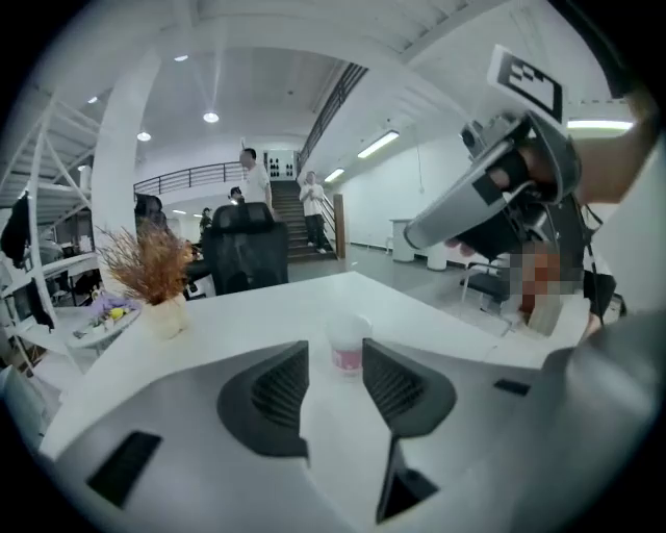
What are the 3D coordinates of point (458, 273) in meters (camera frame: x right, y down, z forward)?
(1.808, 0.112, 1.938)

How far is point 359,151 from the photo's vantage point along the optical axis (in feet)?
10.710

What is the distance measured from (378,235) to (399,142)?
7.145ft

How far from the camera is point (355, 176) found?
4.185 m

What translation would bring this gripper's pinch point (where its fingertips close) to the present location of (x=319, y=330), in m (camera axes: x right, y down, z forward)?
(-0.037, 0.077, 0.191)

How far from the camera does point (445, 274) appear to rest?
1.956 m

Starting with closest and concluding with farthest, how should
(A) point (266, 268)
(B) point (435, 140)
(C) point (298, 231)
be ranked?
(A) point (266, 268) < (B) point (435, 140) < (C) point (298, 231)

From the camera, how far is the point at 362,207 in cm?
421.0

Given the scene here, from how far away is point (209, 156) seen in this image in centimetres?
400.0

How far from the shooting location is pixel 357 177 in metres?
4.120

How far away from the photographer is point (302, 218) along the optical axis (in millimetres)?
3781

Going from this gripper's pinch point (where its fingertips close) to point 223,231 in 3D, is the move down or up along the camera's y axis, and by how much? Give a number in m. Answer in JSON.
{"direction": "up", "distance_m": 0.242}

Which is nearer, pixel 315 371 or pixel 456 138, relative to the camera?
pixel 315 371

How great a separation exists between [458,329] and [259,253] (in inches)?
36.39

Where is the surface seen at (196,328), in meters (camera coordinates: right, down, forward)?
(-0.322, 0.147, 0.281)

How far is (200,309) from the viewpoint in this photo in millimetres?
361

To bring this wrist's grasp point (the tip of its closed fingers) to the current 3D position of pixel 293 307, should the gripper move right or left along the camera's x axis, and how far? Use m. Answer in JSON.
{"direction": "left", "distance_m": 0.112}

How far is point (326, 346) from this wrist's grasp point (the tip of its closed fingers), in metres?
0.175

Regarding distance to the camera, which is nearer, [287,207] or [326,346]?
[326,346]

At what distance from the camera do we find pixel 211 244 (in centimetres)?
72.9

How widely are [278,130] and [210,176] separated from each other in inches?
117.85

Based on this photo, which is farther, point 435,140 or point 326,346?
point 435,140

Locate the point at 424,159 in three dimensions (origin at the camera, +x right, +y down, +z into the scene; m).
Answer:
(1.560, -1.845, 2.203)

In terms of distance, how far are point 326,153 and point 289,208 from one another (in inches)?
67.08

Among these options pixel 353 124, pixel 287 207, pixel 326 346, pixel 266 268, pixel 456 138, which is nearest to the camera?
pixel 326 346

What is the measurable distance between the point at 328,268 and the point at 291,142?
6.274 meters

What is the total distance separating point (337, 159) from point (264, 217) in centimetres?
387.9
